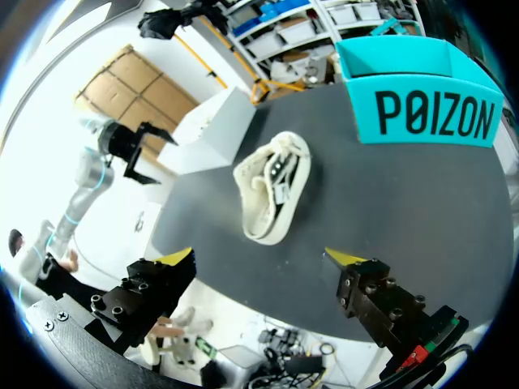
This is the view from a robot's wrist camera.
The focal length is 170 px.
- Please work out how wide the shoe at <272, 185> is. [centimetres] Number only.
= 13.7
